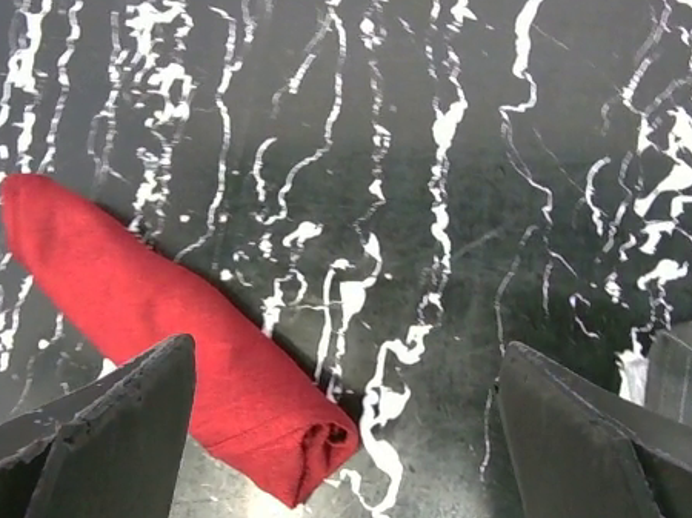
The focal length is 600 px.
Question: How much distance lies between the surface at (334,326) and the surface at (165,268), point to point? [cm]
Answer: 10.3 centimeters

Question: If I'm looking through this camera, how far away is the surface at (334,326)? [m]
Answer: That's 0.333 meters.

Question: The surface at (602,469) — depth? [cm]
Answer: The depth is 8.7 centimeters.

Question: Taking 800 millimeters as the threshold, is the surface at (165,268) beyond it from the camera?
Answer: No

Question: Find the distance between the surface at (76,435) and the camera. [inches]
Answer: I'd say 3.5 inches.

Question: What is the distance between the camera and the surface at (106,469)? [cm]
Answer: The surface at (106,469) sits about 9.7 centimeters away.

